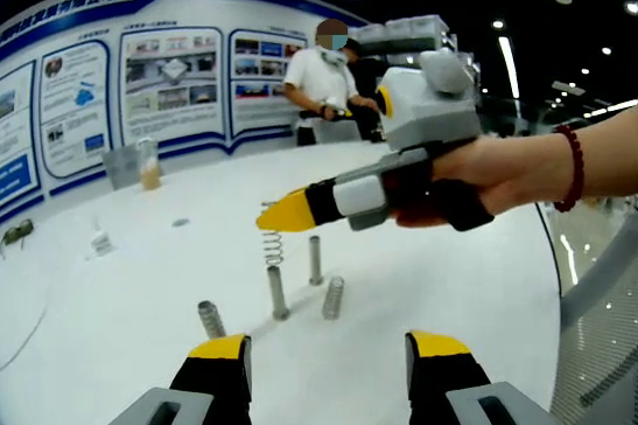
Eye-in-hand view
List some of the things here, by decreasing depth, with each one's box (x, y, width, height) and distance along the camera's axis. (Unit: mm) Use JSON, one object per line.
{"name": "gray mesh chair", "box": [103, 145, 37, 45], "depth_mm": 1137}
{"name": "clear plastic bottle", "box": [136, 138, 25, 52], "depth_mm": 627}
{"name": "metal rod", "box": [309, 236, 14, 50], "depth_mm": 275}
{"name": "metal rod", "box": [267, 266, 22, 55], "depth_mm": 224}
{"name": "metal rod", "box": [198, 300, 28, 39], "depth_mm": 162}

